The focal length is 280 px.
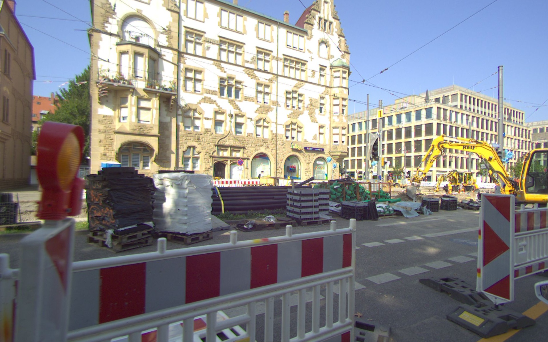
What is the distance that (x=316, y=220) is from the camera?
7996 millimetres

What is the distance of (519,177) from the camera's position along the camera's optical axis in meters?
10.7

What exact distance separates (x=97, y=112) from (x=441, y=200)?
25.1m

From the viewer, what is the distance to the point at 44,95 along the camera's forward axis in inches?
2670

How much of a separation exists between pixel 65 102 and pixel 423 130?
73674 mm

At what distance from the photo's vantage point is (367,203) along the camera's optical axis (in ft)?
30.0

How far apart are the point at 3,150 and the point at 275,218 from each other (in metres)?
27.2

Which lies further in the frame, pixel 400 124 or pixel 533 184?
pixel 400 124

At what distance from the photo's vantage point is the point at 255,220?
23.5ft

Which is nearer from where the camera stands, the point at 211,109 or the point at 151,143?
the point at 151,143

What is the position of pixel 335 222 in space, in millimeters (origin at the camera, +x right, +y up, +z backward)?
(1691, -1358, -8021)

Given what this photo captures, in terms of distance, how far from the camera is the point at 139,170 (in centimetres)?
2466

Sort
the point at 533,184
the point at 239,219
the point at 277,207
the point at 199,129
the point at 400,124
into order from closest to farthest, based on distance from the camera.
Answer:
1. the point at 239,219
2. the point at 277,207
3. the point at 533,184
4. the point at 199,129
5. the point at 400,124

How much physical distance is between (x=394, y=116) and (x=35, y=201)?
261 feet

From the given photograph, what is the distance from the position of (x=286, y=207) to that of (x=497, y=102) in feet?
60.7

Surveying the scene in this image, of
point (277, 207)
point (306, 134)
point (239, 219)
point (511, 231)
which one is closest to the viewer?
point (511, 231)

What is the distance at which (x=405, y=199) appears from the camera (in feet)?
36.6

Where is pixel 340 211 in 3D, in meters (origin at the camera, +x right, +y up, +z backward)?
(2.11, -1.22, -9.24)

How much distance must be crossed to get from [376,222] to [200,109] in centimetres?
2333

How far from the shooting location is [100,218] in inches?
199

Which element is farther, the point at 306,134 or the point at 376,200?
the point at 306,134

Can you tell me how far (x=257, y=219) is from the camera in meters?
7.25

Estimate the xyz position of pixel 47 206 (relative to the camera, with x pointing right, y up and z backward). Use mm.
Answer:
(-10079, -1422, -12380)
